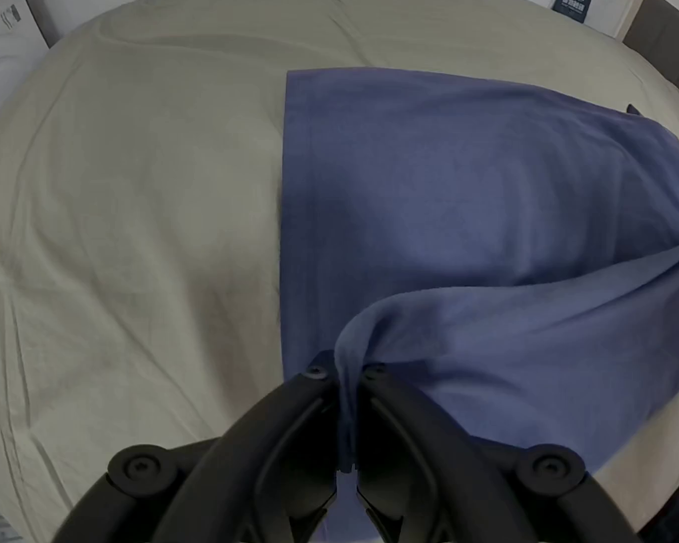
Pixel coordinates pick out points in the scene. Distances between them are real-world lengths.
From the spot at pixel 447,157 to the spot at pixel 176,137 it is 19.5 cm.
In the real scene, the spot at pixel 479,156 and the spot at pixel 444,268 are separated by 8.5 cm, point to point.
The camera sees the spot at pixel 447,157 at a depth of 16.8 cm.
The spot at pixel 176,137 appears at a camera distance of 17.1 cm.
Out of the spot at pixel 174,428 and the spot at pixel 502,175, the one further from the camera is the spot at pixel 502,175.
